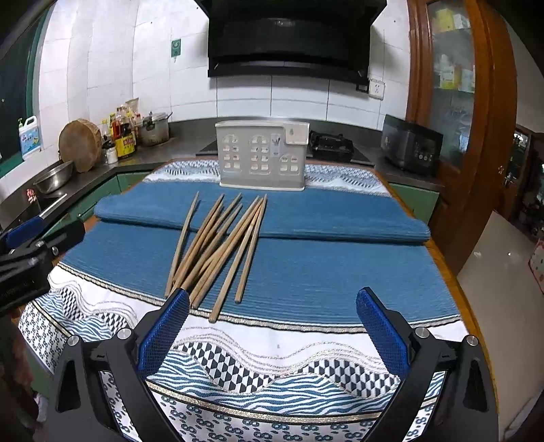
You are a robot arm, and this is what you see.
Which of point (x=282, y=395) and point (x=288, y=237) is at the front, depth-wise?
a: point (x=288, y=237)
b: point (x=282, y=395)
b: point (x=282, y=395)
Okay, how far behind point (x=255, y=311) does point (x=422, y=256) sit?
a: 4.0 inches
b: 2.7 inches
b: 2.7 inches
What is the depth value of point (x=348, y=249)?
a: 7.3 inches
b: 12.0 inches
b: 12.0 inches
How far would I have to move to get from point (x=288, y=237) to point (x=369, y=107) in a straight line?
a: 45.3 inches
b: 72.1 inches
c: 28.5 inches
a: 45.3 inches
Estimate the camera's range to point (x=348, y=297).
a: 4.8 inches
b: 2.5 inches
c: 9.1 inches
c: 9.1 inches
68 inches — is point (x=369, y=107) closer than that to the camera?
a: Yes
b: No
a: Yes
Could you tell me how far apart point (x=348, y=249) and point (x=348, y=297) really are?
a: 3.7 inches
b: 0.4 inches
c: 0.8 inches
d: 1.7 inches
a: 3.7 inches
